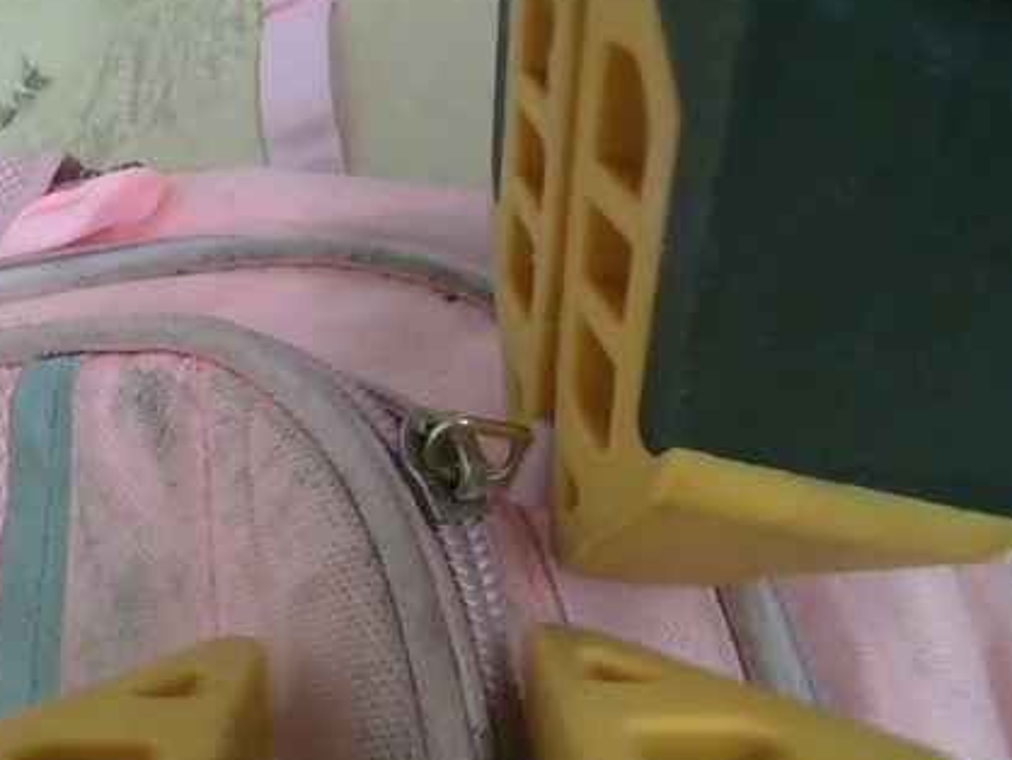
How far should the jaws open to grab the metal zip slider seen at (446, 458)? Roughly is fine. 0.01 m
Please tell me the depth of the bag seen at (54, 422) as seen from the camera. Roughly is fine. 0.11 m
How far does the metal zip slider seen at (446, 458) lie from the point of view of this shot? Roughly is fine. 0.10 m
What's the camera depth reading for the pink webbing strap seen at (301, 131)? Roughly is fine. 0.31 m
